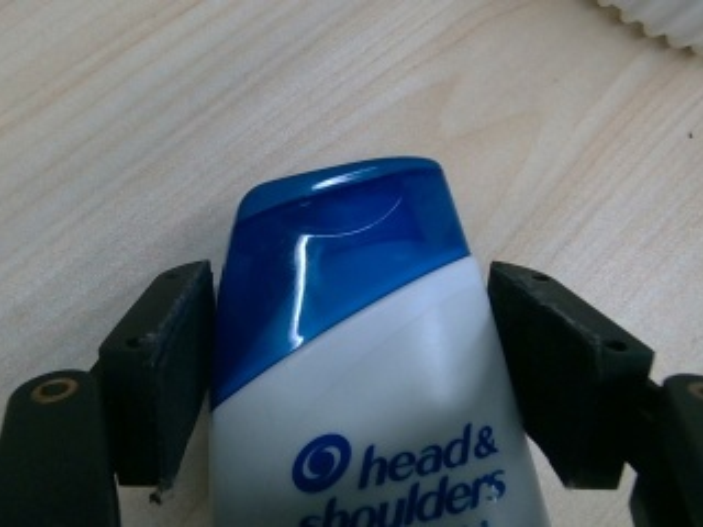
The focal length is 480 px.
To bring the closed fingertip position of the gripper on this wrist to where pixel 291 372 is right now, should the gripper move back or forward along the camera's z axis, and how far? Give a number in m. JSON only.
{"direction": "back", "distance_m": 0.042}

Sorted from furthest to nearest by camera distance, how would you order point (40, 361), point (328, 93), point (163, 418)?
point (328, 93), point (40, 361), point (163, 418)

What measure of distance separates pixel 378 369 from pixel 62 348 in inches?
2.94

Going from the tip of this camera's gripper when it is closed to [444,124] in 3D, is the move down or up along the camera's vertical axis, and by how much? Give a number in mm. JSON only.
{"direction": "up", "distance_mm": 43}

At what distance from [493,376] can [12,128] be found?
4.69 inches

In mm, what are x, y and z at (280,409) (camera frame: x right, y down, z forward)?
(-11, 22, 71)

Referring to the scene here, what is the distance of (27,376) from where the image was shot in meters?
0.099

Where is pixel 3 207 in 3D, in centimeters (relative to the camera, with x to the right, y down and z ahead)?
(-8.1, -1.3, 10.4)

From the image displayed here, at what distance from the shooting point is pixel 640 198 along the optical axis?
0.128 meters

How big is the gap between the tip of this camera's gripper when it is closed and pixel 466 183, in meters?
0.041

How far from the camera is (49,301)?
4.01 inches

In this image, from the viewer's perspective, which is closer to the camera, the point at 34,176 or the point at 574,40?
the point at 34,176

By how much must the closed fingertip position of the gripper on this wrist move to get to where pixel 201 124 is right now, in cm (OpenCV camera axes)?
(-3.6, -4.2, 0.0)

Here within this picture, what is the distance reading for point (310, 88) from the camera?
0.120 meters

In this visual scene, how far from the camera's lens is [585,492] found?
98mm

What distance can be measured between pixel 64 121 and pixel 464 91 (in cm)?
10.0

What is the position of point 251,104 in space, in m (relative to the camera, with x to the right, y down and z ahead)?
(-0.025, -0.040, 0.117)

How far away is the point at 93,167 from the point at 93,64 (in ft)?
0.089

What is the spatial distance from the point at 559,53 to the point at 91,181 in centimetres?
12.5

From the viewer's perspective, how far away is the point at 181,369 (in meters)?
0.071

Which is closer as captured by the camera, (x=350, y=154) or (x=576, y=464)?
(x=576, y=464)

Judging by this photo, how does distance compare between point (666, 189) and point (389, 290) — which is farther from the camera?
point (666, 189)

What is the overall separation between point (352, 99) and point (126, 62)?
0.189 ft

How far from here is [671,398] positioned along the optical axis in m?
0.065

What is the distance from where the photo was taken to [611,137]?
0.427ft

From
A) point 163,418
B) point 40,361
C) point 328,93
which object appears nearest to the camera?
point 163,418

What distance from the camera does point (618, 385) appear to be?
6.8 cm
